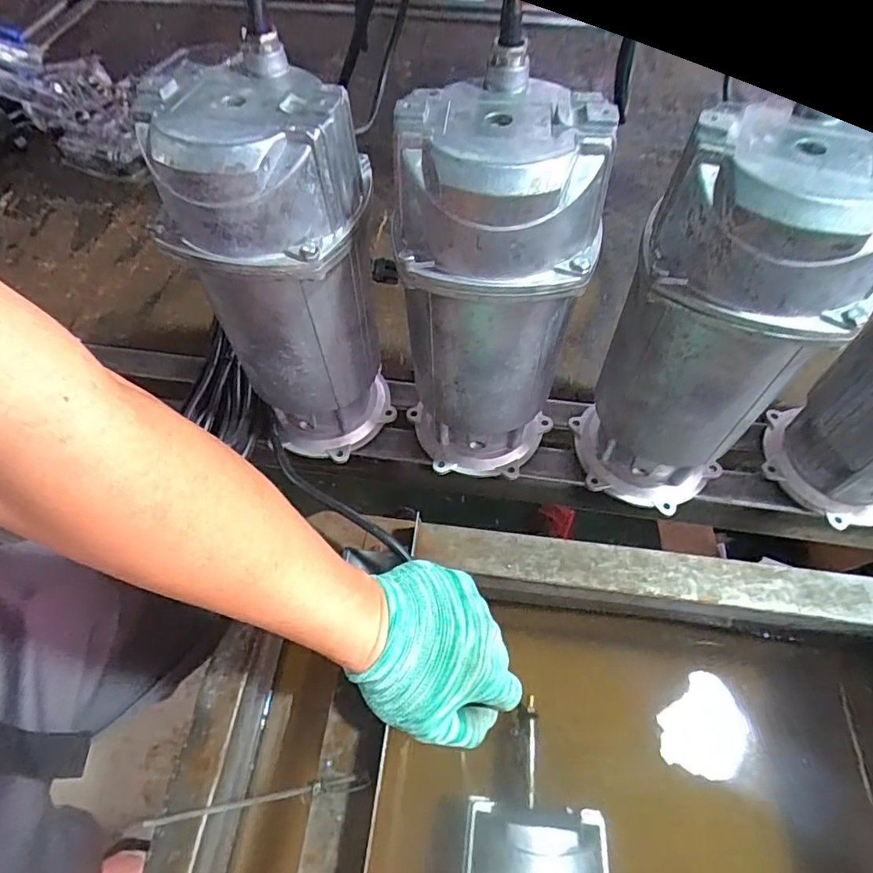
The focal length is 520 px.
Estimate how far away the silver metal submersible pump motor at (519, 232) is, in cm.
40.3
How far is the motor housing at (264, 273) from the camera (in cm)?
41.3
